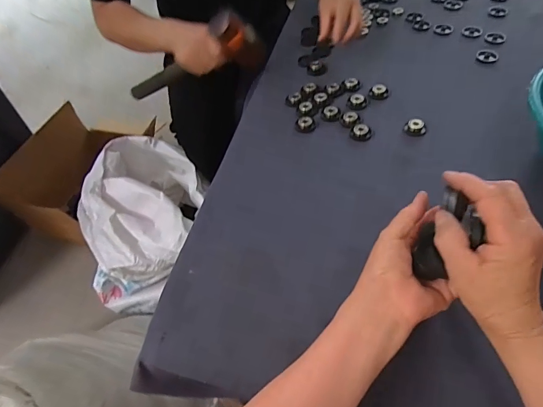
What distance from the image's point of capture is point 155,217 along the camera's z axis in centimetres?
87.3

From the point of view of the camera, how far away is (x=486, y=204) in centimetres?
27.8

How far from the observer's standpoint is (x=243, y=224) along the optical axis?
19.57 inches

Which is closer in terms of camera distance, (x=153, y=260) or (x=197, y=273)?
(x=197, y=273)

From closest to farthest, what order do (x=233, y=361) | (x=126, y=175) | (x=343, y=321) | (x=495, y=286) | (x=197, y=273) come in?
1. (x=495, y=286)
2. (x=343, y=321)
3. (x=233, y=361)
4. (x=197, y=273)
5. (x=126, y=175)

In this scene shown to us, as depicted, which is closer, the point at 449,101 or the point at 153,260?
the point at 449,101

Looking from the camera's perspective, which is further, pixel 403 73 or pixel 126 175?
pixel 126 175

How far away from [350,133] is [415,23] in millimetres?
387

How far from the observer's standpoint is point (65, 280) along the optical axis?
1.204 metres

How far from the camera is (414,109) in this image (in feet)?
1.968

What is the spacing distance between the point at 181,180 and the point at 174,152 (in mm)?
155

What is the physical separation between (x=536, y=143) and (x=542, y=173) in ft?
0.164

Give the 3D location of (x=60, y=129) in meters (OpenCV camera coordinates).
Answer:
(-0.711, -0.248, 1.305)

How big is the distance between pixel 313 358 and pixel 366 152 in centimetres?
34.5

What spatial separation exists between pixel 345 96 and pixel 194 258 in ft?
1.236

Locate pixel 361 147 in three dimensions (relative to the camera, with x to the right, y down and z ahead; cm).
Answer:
(13.7, -8.5, 57.2)

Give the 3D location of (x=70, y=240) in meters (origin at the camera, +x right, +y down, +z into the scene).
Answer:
(-0.650, 0.121, 1.239)

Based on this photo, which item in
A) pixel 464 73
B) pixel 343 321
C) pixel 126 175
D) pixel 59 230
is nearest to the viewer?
pixel 343 321

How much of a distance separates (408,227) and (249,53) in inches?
18.64

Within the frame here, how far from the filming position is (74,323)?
120.5 centimetres

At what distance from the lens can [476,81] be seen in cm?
63.0

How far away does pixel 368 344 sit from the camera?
312 millimetres

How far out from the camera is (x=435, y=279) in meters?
0.347
